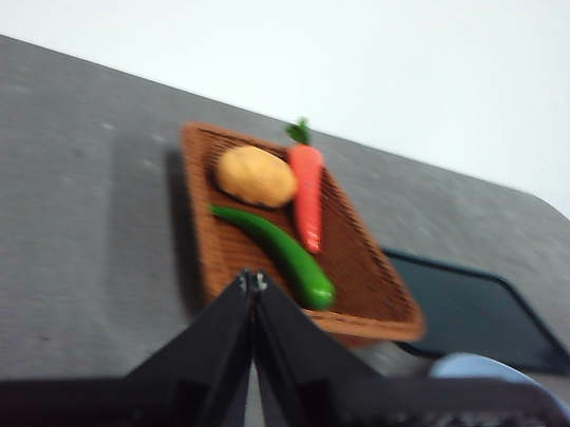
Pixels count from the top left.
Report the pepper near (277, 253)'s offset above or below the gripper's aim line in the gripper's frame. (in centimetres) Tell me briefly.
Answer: Go 14.7 centimetres down.
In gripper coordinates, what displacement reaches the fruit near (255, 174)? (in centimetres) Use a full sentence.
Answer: Go 0.3 centimetres to the right, 9.2 centimetres down and 37.0 centimetres forward.
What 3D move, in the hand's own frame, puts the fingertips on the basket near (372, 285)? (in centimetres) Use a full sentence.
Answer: It's 11.2 centimetres to the right, 17.1 centimetres down and 27.7 centimetres forward in the gripper's frame.
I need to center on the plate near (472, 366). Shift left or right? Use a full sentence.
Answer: To center on the plate near (472, 366), the arm must translate right.
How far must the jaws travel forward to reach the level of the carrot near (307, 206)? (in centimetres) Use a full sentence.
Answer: The fingertips would draw level with the carrot near (307, 206) after a forward move of 37.3 centimetres.
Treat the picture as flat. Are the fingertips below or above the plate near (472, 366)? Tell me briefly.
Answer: The fingertips appear above the plate near (472, 366) in the picture.
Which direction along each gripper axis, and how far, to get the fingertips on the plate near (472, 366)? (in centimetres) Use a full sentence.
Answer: You'd move 20.6 centimetres to the right, 24.3 centimetres down and 25.1 centimetres forward.
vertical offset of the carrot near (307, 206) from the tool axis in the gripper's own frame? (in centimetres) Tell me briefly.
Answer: The gripper should go 13.0 centimetres down.
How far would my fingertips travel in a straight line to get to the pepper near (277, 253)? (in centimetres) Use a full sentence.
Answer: The gap from the gripper tips to the pepper near (277, 253) is around 32.9 centimetres.
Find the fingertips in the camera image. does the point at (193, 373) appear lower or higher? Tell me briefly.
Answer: The point at (193, 373) is lower in the camera image.
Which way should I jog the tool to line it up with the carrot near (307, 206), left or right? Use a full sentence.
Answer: In this image, the carrot near (307, 206) sits on the gripper's right.
